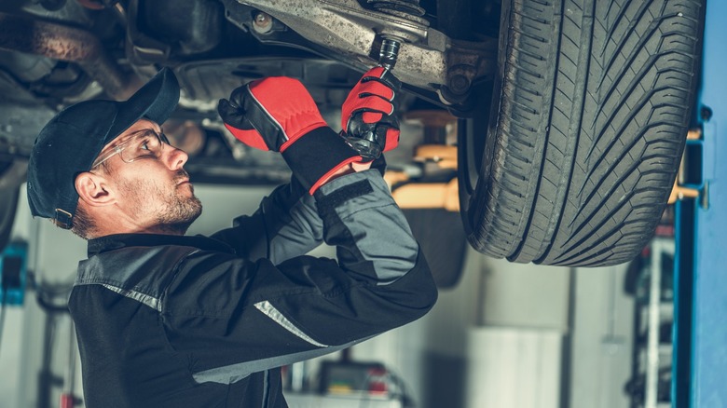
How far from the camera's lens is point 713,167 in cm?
182

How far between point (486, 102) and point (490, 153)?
198 millimetres

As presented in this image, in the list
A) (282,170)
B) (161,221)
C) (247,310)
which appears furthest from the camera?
(282,170)

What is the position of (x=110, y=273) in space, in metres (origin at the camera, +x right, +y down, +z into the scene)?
(-0.46, 0.13, 1.52)

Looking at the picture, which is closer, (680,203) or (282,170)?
(680,203)

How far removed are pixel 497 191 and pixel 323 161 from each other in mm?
342

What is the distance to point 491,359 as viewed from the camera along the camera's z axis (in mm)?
5066

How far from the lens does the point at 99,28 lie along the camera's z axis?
2.15m

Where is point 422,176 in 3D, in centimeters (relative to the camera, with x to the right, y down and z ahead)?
(20, -9, 283)

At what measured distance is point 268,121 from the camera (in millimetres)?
1493

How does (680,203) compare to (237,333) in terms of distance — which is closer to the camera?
(237,333)

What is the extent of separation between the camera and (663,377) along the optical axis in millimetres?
4551

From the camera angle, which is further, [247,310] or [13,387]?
[13,387]

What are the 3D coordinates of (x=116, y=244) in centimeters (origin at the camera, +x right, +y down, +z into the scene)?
(-47, 8, 160)

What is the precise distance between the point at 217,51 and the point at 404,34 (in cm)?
58

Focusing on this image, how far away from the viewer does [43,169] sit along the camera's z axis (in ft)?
5.31

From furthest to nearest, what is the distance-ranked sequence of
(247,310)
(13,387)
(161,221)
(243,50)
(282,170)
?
(13,387), (282,170), (243,50), (161,221), (247,310)

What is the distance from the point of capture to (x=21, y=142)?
254cm

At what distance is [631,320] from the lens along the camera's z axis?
4.91 metres

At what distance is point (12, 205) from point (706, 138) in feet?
7.62

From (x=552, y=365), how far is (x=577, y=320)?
1.12 feet

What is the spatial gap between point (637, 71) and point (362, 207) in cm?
54

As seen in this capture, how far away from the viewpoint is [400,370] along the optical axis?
510cm
